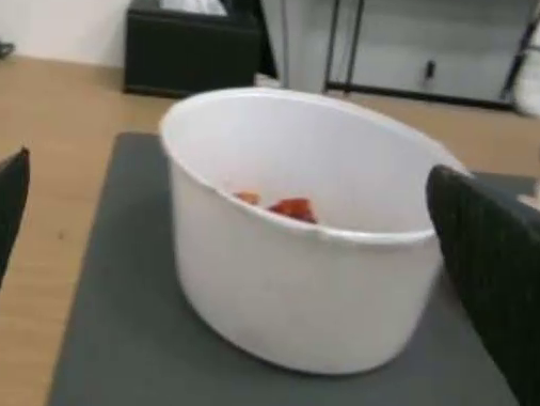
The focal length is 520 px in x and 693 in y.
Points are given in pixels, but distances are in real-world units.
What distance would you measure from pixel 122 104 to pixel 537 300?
683 mm

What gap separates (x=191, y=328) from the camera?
375 mm

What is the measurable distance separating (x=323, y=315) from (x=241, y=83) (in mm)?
488

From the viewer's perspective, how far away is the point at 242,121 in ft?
1.593

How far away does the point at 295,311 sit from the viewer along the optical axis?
0.333 m

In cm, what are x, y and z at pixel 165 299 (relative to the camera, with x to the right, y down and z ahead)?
(-8.1, 5.6, 39.5)

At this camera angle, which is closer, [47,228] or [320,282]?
[320,282]

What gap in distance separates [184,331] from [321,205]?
0.177m

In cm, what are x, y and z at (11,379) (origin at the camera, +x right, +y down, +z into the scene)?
(-16.3, 8.4, 30.7)

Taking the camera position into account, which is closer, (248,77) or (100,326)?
(100,326)

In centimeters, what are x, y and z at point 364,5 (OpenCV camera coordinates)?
(54.7, -88.4, 318.3)

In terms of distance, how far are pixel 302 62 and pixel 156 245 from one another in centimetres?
289.1

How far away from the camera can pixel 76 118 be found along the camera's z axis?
2.159ft

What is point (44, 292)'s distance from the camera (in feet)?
1.236

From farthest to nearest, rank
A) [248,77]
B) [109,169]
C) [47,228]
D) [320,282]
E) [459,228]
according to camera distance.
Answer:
[248,77], [109,169], [47,228], [320,282], [459,228]

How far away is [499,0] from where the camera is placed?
3.296 meters

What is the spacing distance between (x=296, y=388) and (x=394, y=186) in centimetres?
17.6

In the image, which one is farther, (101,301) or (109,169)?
(109,169)

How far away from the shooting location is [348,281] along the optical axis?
323 mm

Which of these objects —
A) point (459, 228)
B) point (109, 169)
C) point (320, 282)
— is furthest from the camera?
point (109, 169)

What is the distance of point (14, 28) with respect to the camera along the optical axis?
2.693 ft

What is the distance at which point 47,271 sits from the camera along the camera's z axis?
39.6 centimetres

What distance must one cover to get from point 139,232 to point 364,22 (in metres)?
2.959
